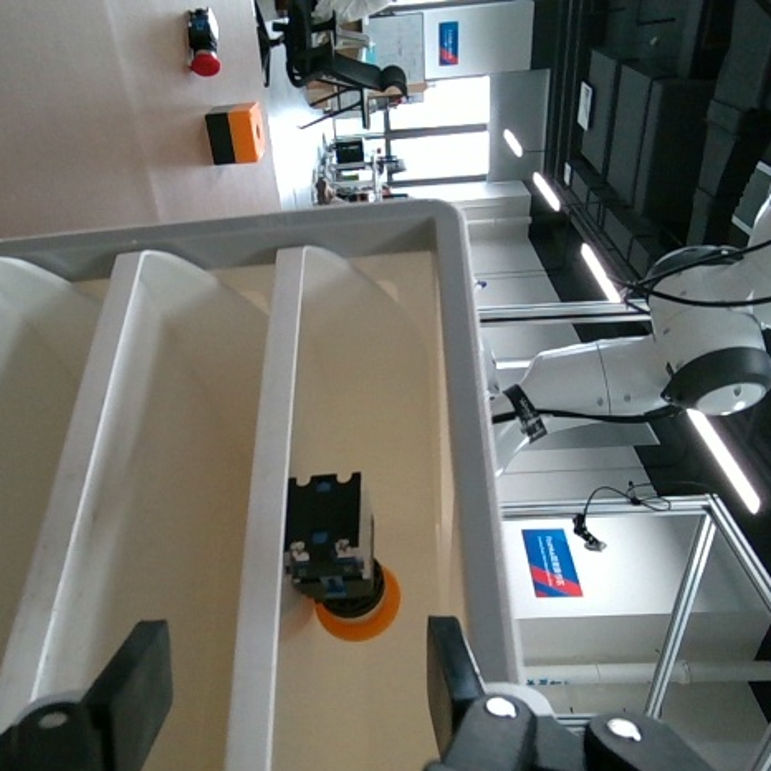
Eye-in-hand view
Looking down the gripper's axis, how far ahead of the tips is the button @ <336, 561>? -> About 6 centimeters, forward only.
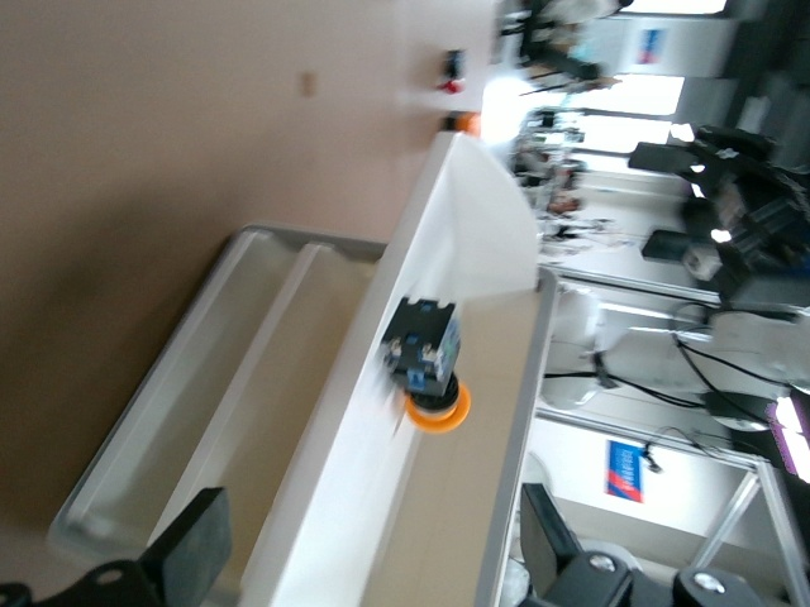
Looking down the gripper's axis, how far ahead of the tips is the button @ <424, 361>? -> About 11 centimeters, forward only.
